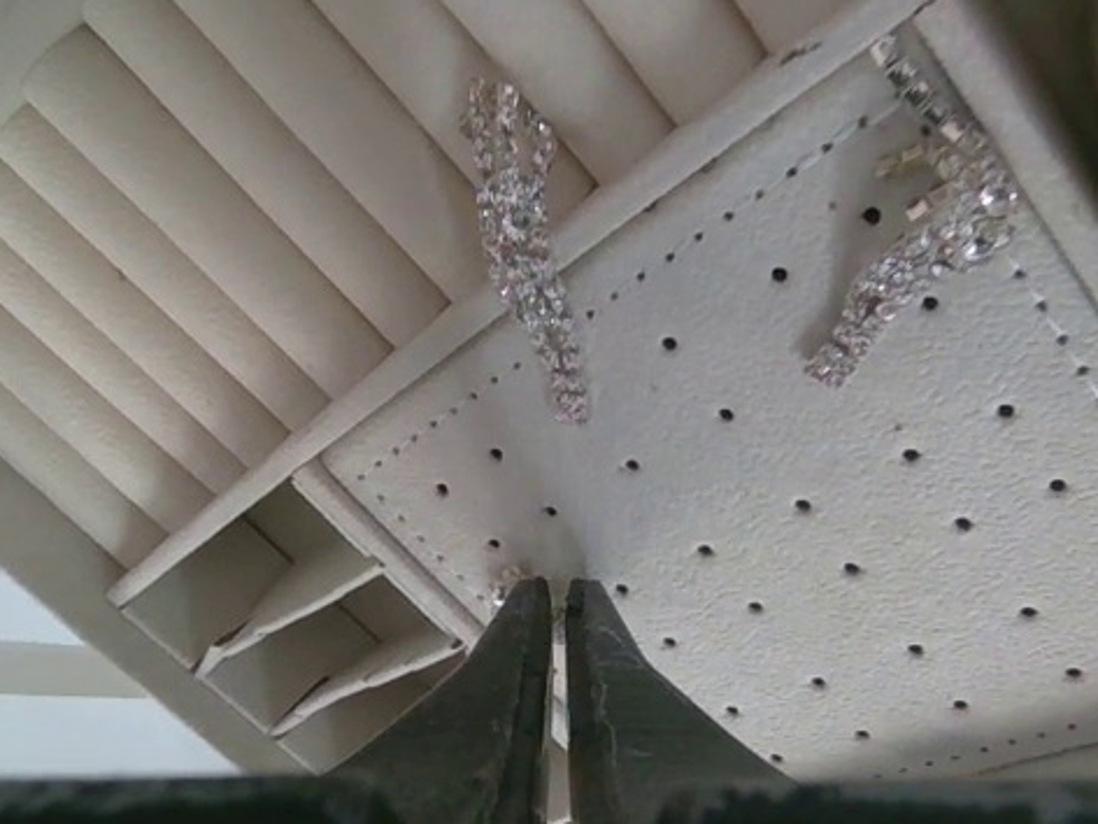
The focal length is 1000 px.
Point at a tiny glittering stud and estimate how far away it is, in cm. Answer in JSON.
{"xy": [510, 136], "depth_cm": 11.4}
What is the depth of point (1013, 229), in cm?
9.6
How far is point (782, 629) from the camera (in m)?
0.146
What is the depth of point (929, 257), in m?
0.099
